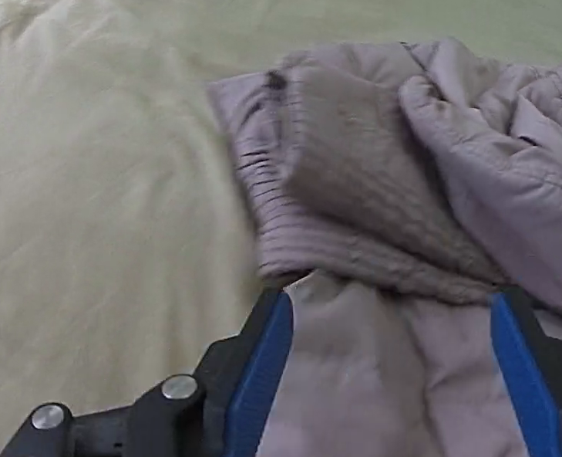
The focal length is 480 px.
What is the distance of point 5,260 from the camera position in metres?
0.219

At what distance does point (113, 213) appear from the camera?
0.252 metres

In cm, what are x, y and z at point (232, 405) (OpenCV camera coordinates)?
(-1.0, 3.2, 8.1)

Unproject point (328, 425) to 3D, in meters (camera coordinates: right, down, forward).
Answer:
(0.015, 0.078, 0.177)

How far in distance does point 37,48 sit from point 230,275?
0.275 m

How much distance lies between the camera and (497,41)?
531mm

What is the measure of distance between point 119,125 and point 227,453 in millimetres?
267

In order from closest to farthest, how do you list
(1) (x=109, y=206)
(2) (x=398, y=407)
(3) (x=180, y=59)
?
(2) (x=398, y=407)
(1) (x=109, y=206)
(3) (x=180, y=59)

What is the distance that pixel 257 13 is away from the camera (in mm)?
446

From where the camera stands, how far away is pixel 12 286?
0.211 metres

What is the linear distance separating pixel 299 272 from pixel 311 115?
0.253ft

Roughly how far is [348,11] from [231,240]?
35.6 cm

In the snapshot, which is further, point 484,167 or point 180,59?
point 180,59

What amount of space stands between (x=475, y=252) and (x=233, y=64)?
0.244 metres

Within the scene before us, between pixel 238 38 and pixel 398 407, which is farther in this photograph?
pixel 238 38

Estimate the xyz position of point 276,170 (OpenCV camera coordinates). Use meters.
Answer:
(-0.003, -0.030, 0.252)

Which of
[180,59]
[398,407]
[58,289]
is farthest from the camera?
[180,59]

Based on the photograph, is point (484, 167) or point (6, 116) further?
point (6, 116)

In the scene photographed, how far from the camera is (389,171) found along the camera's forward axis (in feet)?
0.779

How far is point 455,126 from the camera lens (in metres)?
0.241

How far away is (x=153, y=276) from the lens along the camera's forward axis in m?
0.232

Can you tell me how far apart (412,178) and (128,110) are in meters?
0.196

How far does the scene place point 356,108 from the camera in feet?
0.856
